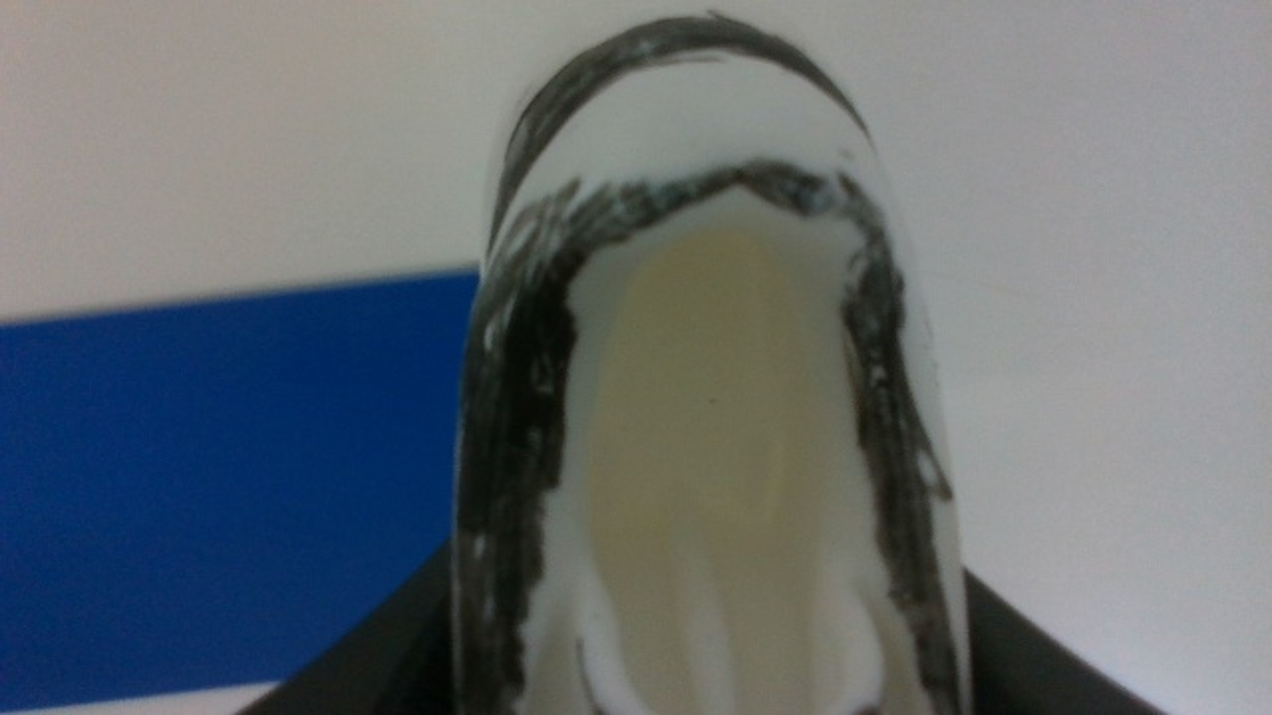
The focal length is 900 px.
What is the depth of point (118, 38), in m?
0.198
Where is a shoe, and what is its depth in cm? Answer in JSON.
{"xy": [708, 378], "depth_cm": 7.8}
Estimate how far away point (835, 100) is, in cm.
21.0
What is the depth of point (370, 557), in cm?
21.9
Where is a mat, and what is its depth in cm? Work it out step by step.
Position in the image: (219, 487)
Endpoints: (217, 302), (257, 679)
Apparent size = √((257 − 217)² + (679 − 302)²) = 379 px
Physical size ≈ 9.3 cm
Depth = focal length × physical size / apparent size = 900 × 9.3 / 379 = 22.1 cm
